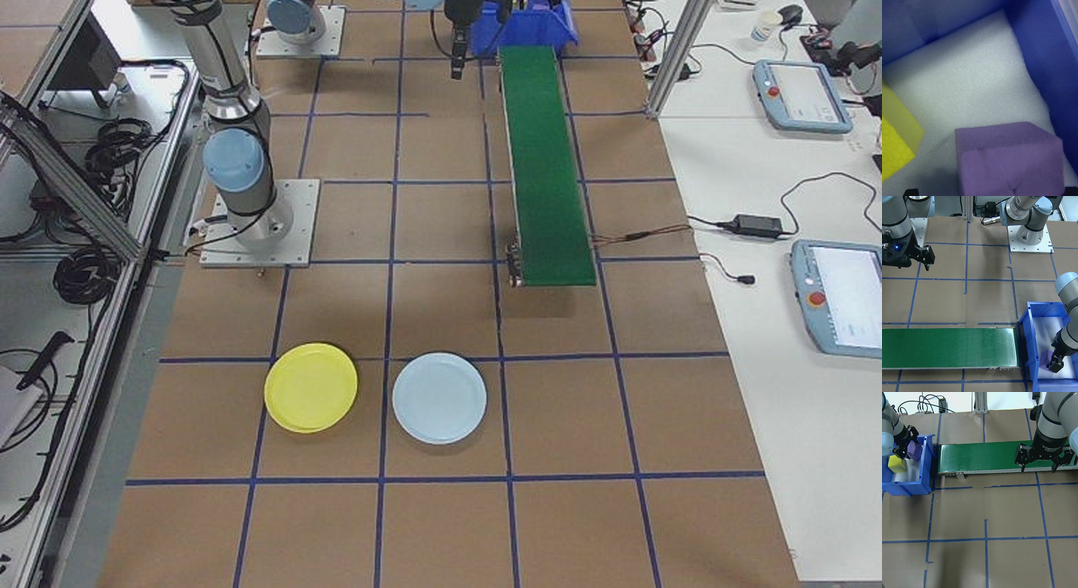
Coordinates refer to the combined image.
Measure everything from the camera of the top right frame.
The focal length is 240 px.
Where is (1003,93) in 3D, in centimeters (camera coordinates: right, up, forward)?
(1.9, 0.3, 18.9)

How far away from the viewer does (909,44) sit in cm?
15.2

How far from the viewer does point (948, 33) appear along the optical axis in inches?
6.96

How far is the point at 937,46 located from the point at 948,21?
3.5cm

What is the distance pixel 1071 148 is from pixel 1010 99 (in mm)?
64

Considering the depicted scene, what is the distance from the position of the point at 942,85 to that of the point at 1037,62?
0.073 meters

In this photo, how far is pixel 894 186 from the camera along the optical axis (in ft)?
0.603

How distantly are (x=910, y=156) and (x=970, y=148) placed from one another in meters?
0.033

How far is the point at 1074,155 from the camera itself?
194 mm

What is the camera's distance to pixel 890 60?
0.547ft

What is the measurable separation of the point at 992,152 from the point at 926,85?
3.15 inches

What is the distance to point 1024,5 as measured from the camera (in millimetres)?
164

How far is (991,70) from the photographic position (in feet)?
0.611

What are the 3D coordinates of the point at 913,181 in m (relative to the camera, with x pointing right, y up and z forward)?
(-0.053, -0.067, 0.186)

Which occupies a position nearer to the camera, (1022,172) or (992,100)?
(1022,172)

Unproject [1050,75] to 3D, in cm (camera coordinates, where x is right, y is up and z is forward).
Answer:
(5.1, 1.6, 17.2)

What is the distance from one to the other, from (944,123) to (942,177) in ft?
0.147

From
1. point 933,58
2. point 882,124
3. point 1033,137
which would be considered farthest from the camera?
point 933,58

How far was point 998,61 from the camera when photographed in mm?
187

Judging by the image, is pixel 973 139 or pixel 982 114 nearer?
pixel 973 139

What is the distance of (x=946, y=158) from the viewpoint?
18.8 centimetres

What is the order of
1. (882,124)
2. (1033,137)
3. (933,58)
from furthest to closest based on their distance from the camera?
(933,58) > (1033,137) > (882,124)

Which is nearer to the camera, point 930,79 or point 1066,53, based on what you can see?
point 1066,53
